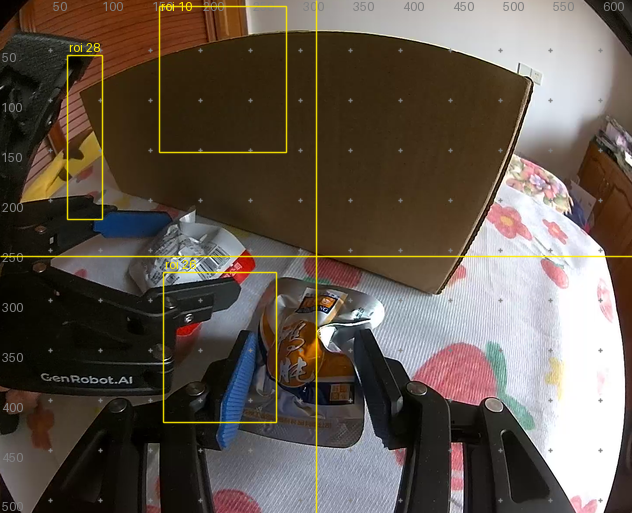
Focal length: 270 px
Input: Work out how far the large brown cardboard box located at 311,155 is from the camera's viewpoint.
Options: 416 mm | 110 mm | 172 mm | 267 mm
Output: 110 mm
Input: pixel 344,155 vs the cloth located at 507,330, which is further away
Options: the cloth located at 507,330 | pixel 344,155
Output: the cloth located at 507,330
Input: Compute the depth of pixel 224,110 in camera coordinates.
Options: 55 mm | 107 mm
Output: 107 mm
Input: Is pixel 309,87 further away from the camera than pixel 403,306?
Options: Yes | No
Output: No
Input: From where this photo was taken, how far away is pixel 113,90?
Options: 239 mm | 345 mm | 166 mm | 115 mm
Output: 115 mm
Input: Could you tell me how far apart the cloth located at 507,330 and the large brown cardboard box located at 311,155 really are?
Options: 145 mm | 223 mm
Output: 145 mm
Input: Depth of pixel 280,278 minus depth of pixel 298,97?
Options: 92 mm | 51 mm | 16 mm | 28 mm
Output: 51 mm
